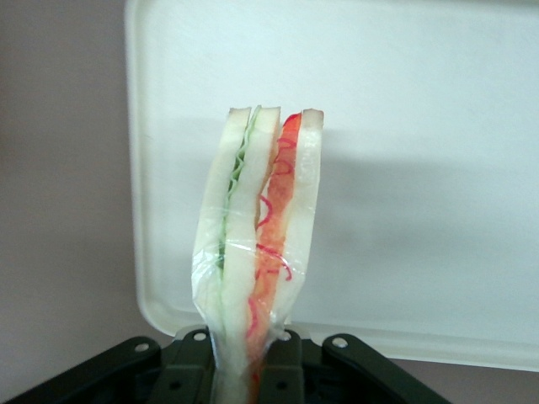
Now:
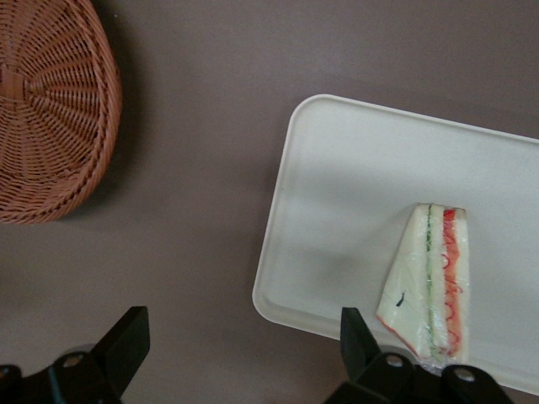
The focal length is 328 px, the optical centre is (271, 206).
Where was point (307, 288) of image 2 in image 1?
hidden
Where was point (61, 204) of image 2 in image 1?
out of view
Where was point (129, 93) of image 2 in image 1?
out of view
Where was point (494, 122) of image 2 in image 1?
out of view
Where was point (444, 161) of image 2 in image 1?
[384, 59]
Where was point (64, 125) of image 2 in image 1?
out of view
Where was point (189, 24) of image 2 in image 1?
out of view
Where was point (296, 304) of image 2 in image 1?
hidden
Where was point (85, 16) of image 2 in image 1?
out of view
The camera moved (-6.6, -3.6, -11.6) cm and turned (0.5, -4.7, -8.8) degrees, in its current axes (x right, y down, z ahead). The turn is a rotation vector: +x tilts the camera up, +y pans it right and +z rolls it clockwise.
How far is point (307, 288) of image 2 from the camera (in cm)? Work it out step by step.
Match in image 1: hidden, so can't triangulate
Depth by eye ≈ 38.4 cm
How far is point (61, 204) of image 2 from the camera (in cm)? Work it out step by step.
Match in image 1: out of view, so can't triangulate
Depth by eye ≈ 34.5 cm
